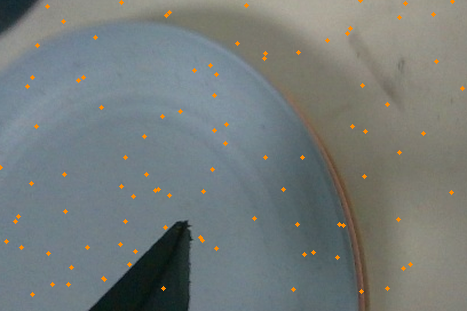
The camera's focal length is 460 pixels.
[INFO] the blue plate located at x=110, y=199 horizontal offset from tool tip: 0.091 m left
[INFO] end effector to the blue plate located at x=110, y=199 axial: 0.096 m
